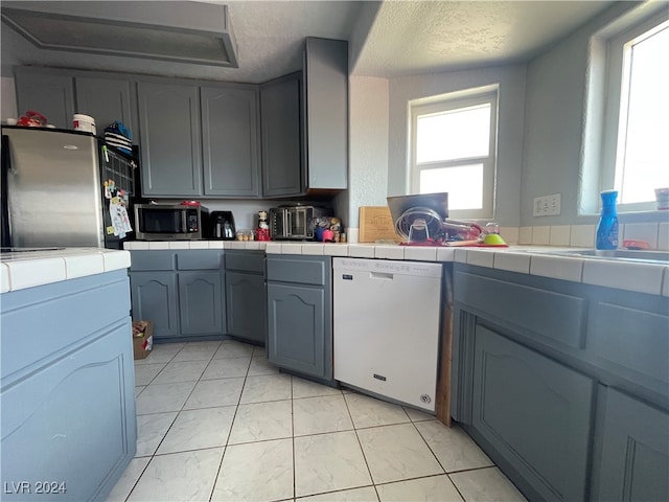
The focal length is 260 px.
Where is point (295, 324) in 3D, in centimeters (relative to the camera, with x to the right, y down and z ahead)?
(-24, 44, 156)

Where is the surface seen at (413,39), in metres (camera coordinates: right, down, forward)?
(0.44, -1.18, 1.45)

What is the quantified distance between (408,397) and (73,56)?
11.1 feet

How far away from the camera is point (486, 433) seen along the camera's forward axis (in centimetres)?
102

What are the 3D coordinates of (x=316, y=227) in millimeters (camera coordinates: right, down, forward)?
(-150, -192, 2119)

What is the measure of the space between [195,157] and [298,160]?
970 mm

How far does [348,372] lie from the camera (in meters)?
1.45

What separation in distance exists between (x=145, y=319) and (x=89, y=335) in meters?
1.67

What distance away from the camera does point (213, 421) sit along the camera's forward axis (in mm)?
1266

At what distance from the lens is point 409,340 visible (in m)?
1.26

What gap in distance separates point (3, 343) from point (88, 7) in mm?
2028

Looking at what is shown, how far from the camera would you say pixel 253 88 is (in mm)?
2418

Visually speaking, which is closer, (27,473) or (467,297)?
(27,473)

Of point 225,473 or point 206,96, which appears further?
point 206,96

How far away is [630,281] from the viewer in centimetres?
54

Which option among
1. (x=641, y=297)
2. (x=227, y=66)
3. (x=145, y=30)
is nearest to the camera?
(x=641, y=297)

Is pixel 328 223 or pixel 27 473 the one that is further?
pixel 328 223

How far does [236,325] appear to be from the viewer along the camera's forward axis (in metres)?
2.21

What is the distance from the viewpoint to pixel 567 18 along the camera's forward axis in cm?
127

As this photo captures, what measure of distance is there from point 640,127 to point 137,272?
128 inches

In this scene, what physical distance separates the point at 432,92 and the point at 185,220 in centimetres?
218

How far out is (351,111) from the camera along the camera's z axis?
1.88 m

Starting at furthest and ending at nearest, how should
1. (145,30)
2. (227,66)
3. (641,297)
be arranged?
(227,66) > (145,30) > (641,297)
